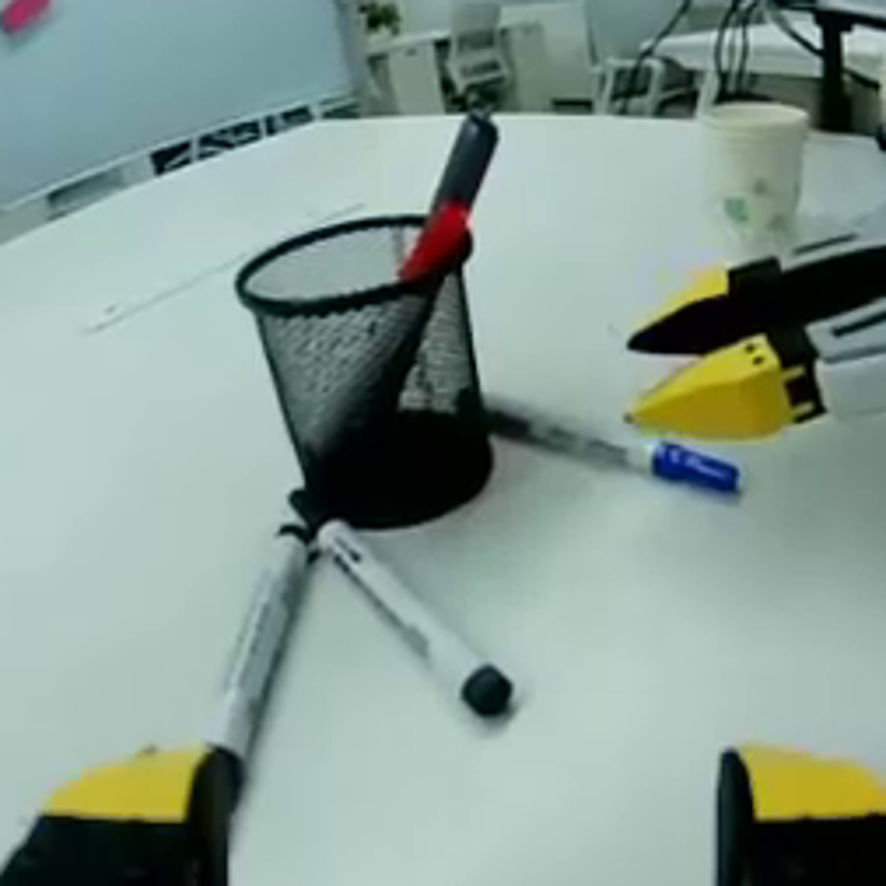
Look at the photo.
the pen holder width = 7 centimeters
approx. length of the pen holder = 13 centimeters
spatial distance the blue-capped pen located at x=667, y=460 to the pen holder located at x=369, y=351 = 12 centimeters
